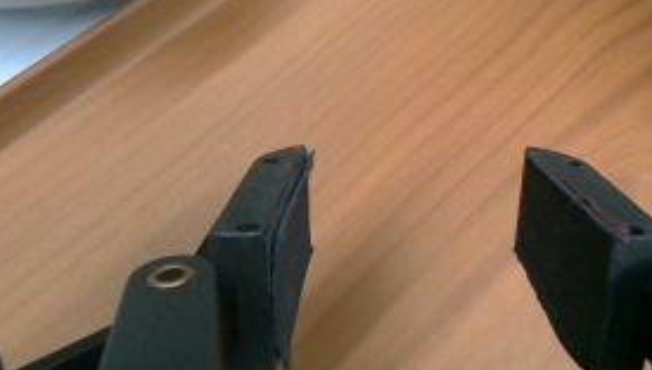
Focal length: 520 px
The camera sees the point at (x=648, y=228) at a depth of 6.9cm.
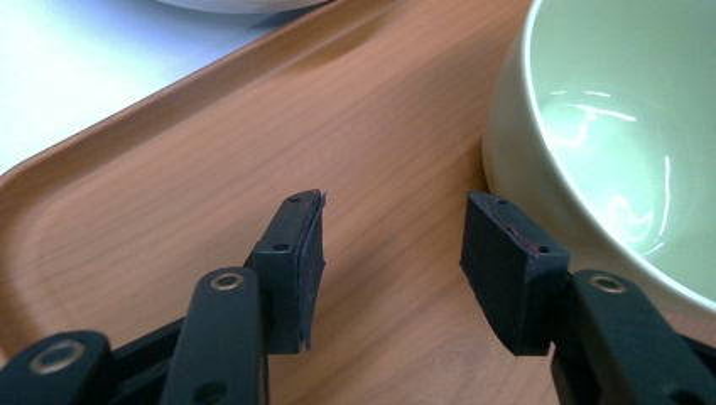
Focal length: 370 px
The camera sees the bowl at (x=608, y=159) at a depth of 15.9cm.
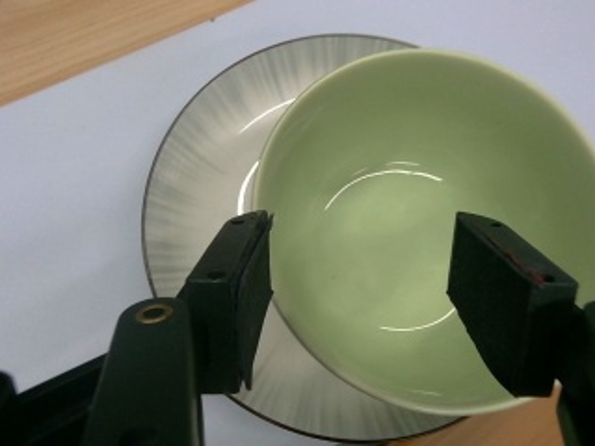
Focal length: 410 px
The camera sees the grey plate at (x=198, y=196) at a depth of 18.8cm.
